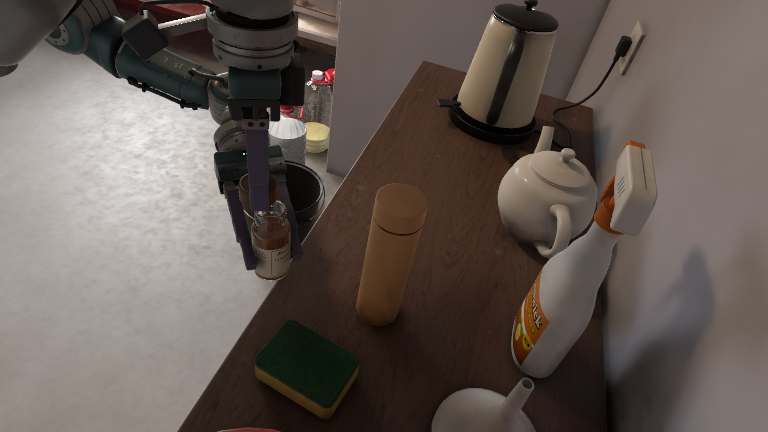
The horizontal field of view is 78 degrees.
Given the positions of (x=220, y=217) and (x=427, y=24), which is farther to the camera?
(x=220, y=217)

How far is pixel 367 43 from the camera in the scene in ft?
5.428

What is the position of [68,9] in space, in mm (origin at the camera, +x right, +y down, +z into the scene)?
(-235, -154, 353)

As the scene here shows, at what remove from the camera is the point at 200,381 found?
130.9 cm

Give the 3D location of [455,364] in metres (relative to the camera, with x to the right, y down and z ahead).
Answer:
(0.083, 0.173, 0.553)

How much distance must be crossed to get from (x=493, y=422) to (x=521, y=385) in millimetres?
61

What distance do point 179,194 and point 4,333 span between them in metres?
0.710

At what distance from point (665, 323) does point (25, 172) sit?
2.128 metres

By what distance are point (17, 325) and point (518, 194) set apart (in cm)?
144.9

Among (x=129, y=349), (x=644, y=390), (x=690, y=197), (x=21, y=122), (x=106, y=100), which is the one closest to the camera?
(x=644, y=390)

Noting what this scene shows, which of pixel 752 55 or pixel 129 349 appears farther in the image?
pixel 129 349

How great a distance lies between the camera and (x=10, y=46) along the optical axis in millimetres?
330

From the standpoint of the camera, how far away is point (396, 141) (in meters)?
0.880

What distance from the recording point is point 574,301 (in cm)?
47.7

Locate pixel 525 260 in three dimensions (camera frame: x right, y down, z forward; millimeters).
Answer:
(209, 66, 698)

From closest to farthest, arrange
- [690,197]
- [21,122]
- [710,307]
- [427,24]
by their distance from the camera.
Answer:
[710,307] → [690,197] → [427,24] → [21,122]

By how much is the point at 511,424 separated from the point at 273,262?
0.984ft

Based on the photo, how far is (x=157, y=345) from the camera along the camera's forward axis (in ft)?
4.487

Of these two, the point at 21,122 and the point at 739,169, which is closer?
the point at 739,169

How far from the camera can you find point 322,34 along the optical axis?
2.181 m

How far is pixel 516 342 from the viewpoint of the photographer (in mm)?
559

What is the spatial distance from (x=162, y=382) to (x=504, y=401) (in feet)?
3.783

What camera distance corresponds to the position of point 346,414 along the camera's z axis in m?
0.490
